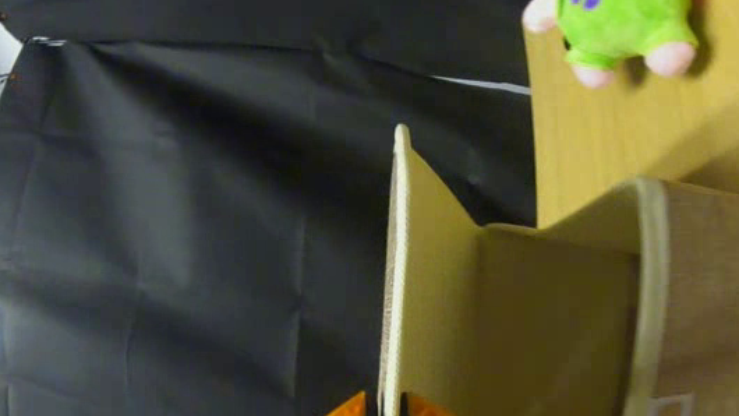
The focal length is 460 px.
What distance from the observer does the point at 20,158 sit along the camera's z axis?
97.5 cm

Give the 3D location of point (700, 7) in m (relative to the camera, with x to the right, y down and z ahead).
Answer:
(0.297, -0.206, 0.293)

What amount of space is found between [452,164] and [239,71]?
22.41 inches

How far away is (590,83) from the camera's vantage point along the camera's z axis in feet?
1.274

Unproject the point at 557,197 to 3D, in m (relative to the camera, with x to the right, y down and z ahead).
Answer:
(0.268, -0.017, 0.617)

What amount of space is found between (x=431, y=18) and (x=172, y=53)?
67.4 cm

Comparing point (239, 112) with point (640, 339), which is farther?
point (239, 112)

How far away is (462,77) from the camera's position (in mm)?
1097

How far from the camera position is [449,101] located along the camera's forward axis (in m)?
1.040

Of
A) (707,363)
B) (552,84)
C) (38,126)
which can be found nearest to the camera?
(707,363)

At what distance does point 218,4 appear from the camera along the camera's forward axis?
0.927 meters

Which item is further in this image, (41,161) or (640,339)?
(41,161)

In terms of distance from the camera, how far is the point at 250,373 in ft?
2.800

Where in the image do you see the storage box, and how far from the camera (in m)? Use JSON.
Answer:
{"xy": [703, 338], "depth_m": 0.162}

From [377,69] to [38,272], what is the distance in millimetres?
1012

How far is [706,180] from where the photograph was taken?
322mm

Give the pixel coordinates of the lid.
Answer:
(424, 282)

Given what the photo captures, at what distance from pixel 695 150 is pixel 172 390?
100.3cm

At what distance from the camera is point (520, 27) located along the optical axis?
0.873 metres
